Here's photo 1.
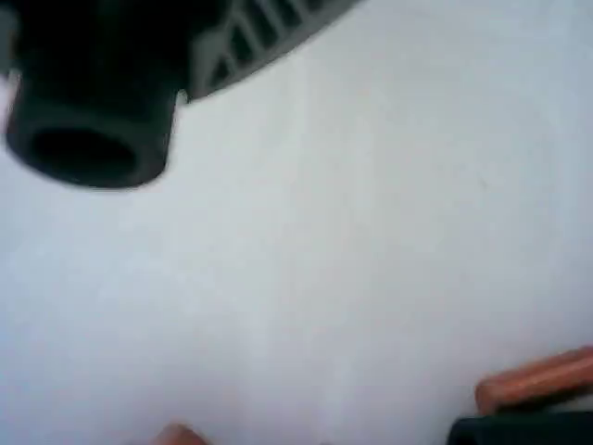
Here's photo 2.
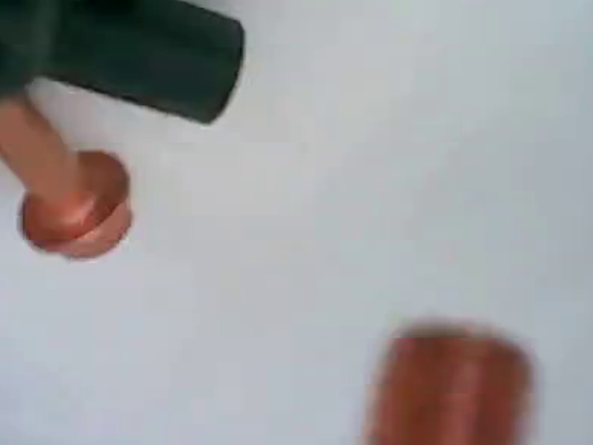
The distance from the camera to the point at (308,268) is 0.262 m.
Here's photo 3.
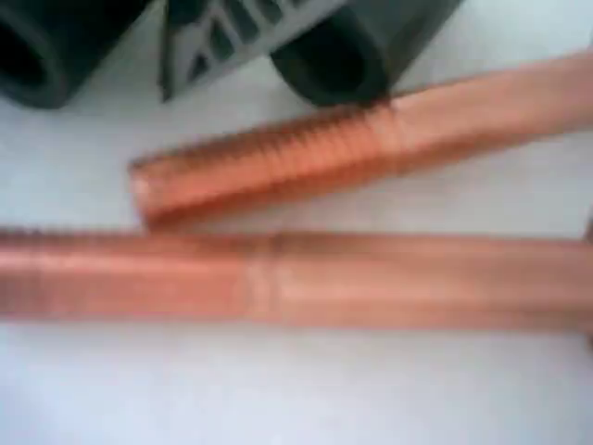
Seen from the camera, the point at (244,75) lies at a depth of 0.113 m.
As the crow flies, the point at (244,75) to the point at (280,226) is 0.047 m.
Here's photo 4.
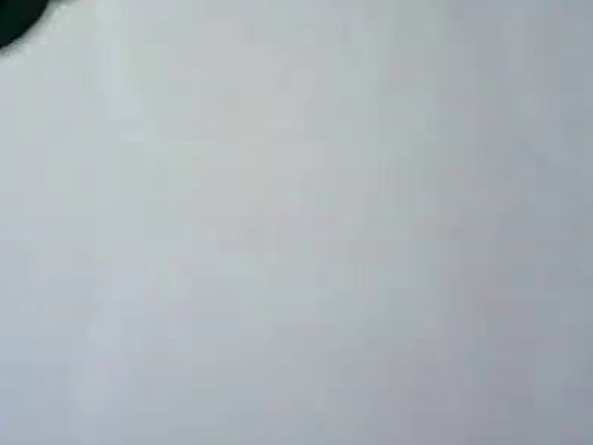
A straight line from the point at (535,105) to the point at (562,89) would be 0.009 m long.
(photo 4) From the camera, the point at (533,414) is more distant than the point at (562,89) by 0.042 m.
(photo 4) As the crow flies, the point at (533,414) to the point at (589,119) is 0.109 m.
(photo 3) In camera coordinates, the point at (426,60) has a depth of 0.115 m.
